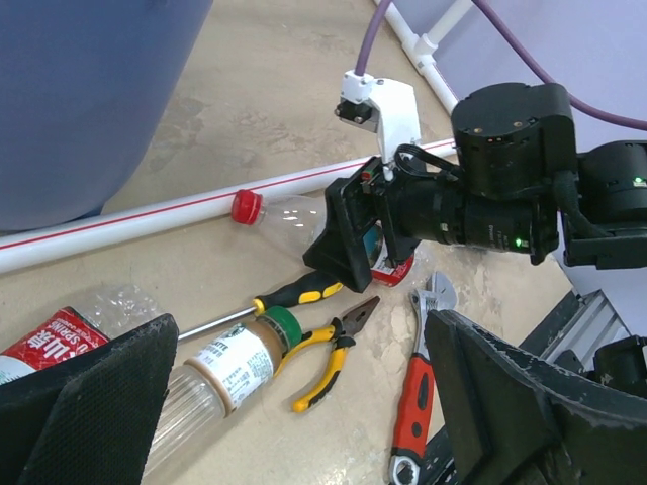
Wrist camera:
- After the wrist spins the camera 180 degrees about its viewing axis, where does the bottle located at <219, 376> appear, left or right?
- Right.
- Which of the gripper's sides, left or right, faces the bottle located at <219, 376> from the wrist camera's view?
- Left.
